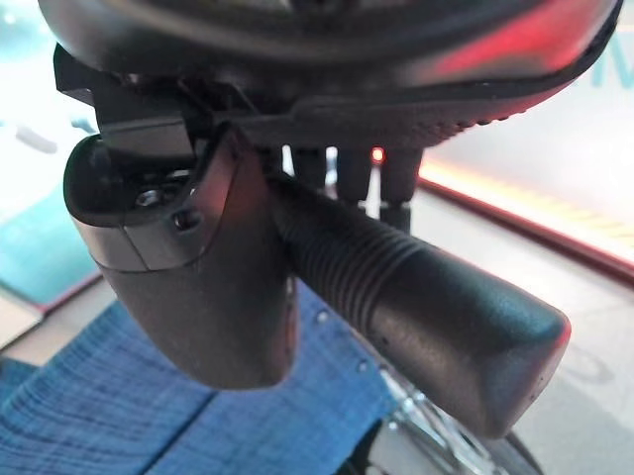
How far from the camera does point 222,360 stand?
0.248 ft

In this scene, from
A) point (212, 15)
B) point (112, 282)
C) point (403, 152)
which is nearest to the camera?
point (212, 15)

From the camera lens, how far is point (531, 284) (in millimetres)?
518

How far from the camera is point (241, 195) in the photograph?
6.4 centimetres

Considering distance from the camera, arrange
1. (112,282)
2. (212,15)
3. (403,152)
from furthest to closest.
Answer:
(403,152) → (112,282) → (212,15)

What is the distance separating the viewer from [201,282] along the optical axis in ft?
0.202

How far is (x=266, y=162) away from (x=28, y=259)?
5.096 feet

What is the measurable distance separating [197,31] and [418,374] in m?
0.070

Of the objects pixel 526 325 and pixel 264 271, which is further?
pixel 264 271

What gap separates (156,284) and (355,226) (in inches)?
1.86

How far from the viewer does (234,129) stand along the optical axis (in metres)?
0.062

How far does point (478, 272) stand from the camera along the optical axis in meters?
0.063

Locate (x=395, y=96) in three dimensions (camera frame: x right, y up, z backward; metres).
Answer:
(0.014, 0.027, -0.053)

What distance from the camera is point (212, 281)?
6.3 centimetres

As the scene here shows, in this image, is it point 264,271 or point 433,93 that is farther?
point 264,271

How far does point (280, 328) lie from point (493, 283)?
5.4 centimetres

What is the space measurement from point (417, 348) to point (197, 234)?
48 millimetres

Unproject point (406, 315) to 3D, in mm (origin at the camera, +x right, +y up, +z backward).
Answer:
(18, -14, -60)

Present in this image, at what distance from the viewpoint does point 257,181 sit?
0.225 feet

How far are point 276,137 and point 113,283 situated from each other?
4.8 cm

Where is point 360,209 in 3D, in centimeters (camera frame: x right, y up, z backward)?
(1.2, 1.1, -8.4)

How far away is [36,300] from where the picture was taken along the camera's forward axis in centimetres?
125.6

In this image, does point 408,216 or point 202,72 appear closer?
point 202,72
